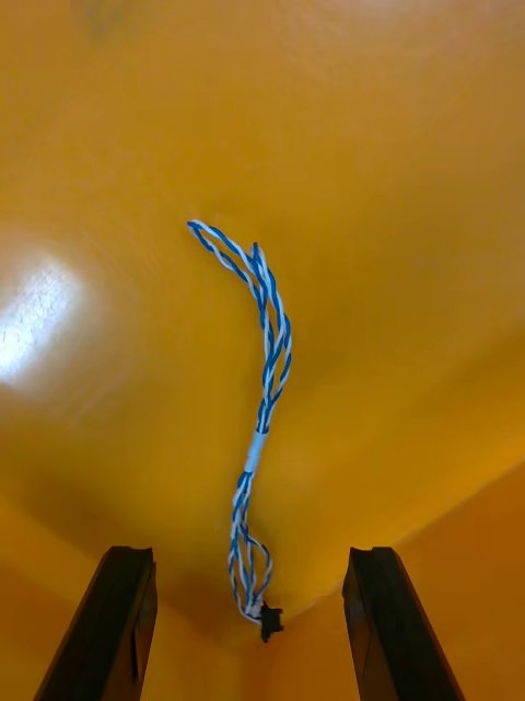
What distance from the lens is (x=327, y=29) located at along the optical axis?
11.2 cm

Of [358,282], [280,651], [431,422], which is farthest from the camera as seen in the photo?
[280,651]

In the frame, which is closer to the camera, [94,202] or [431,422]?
[94,202]

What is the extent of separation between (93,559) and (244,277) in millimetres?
138

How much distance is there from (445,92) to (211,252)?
0.079 m

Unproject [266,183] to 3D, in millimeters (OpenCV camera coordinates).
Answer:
(4, -49, 127)

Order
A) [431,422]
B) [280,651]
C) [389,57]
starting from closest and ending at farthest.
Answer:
[389,57] < [431,422] < [280,651]

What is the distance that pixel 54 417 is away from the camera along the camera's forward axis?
0.157 metres

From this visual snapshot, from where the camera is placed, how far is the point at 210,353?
0.147m

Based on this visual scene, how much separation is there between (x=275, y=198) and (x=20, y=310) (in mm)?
90

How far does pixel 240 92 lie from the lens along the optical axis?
118 millimetres

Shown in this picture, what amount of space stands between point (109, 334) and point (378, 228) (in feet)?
0.306

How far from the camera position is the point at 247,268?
5.31 inches

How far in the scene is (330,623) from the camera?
0.183 meters

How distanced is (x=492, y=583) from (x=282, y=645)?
0.099 m

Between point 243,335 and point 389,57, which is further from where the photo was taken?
point 243,335

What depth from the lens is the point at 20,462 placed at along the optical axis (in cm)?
16.4

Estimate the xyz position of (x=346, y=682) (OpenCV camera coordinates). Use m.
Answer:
(0.035, 0.126, 0.161)

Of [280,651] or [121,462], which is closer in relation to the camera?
[121,462]

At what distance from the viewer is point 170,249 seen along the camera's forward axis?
0.134 meters

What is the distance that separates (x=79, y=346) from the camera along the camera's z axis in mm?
146

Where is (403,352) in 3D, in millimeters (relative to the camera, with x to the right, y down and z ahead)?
(51, 1, 147)

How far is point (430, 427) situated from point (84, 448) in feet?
0.424
